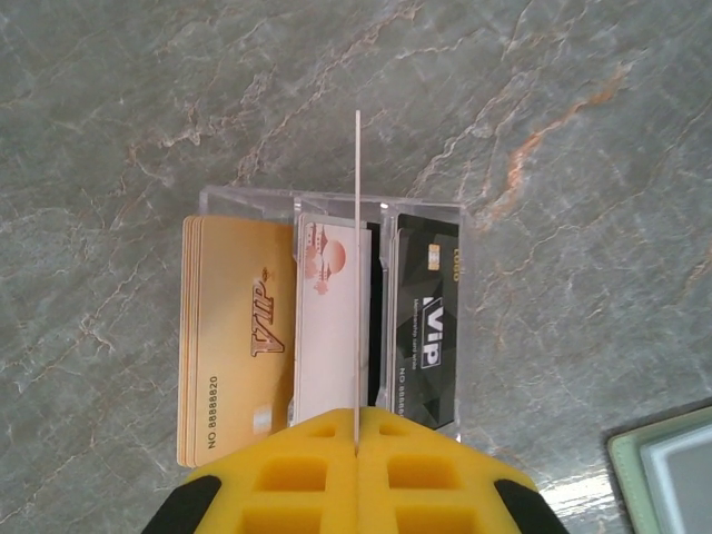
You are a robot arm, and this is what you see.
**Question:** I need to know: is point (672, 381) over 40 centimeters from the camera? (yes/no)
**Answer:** no

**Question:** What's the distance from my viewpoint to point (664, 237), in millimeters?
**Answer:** 223 millimeters

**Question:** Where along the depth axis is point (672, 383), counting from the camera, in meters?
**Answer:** 0.222 meters

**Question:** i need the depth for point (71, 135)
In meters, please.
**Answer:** 0.217 meters

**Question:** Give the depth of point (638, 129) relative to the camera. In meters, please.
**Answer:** 0.223 meters

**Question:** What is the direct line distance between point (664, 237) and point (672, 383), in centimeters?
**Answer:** 7.5 centimeters

